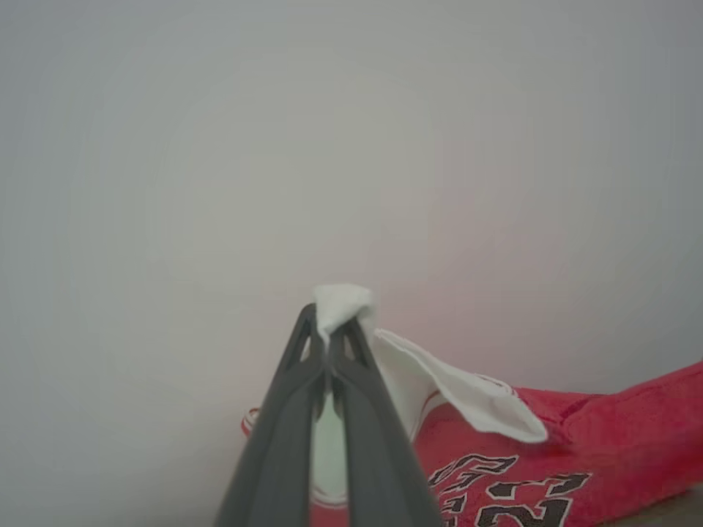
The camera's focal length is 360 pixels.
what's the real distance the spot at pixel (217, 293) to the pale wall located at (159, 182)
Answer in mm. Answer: 79
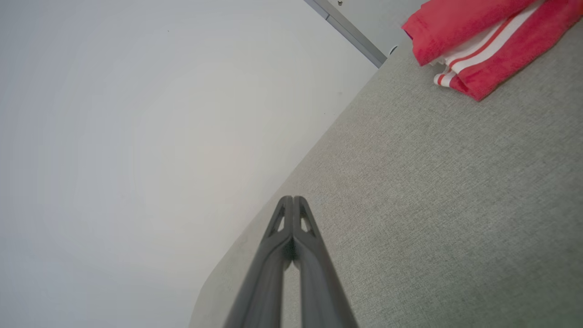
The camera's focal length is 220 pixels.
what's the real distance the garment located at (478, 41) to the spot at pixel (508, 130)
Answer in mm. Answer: 87
